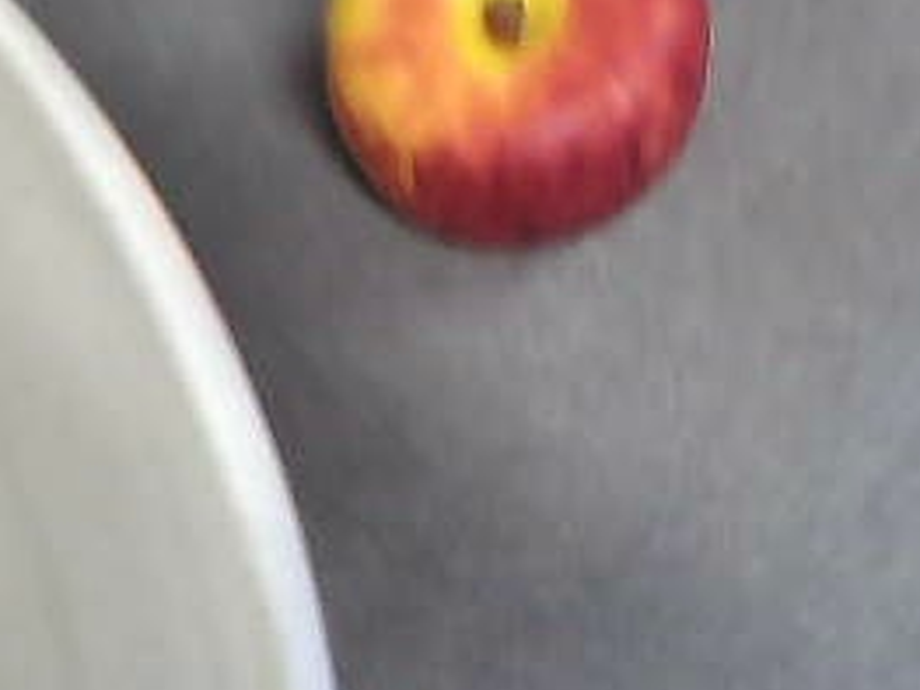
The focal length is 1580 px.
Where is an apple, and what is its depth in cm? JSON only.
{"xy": [519, 1], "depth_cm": 30.7}
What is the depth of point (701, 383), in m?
0.324
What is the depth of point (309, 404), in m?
0.329
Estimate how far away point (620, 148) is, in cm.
31.1
